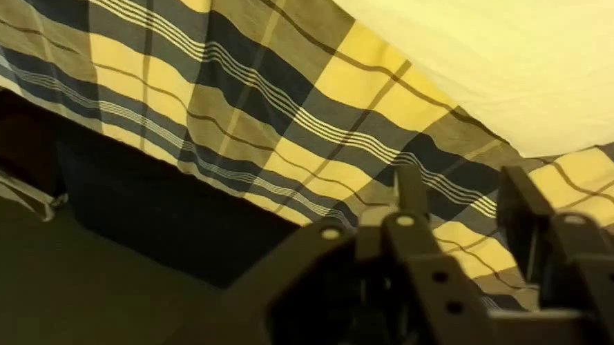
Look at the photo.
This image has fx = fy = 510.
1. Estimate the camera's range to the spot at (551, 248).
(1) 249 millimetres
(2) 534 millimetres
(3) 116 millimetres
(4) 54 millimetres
3
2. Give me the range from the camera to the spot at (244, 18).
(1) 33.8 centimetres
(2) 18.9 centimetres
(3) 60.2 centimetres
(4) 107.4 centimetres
3
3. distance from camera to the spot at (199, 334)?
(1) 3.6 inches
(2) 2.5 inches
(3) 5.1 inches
1
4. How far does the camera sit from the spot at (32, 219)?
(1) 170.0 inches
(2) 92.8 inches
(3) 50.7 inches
2
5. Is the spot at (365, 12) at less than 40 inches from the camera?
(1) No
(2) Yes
2
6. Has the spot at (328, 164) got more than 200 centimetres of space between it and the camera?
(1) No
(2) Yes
1
